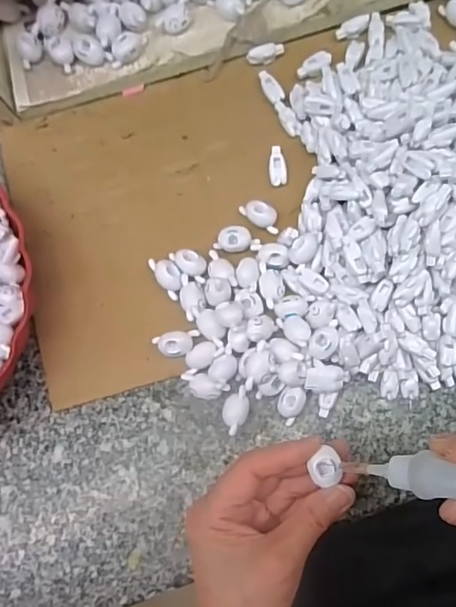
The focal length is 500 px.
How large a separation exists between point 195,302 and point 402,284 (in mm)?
146

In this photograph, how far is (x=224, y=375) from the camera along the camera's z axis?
1.164 ft

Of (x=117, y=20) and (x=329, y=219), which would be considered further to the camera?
(x=117, y=20)

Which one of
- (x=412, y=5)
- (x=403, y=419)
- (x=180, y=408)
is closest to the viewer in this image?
(x=403, y=419)

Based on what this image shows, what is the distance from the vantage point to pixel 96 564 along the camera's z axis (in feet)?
1.165

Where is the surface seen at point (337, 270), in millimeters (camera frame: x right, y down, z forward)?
(79, -22, 350)

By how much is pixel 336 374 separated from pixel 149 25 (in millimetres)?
320

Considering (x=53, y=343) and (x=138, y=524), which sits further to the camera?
(x=53, y=343)

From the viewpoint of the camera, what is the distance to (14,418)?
15.55 inches

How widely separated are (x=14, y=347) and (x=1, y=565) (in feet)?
0.506

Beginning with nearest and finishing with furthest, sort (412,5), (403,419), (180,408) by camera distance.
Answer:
(403,419)
(180,408)
(412,5)

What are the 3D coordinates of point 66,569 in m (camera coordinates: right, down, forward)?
(-0.109, 0.187, 0.358)

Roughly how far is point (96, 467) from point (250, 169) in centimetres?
25.2

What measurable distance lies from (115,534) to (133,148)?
0.296 meters

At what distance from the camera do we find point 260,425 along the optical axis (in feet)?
1.179

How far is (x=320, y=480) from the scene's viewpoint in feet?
0.878

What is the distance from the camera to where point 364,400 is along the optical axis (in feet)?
1.149

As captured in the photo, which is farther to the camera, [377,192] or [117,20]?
[117,20]

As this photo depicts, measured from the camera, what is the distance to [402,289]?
0.323 m

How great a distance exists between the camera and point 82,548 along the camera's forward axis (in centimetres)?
36.0

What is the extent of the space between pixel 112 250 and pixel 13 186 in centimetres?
9.9

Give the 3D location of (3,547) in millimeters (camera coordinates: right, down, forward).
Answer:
(-153, 173, 369)

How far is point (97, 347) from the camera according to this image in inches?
15.55
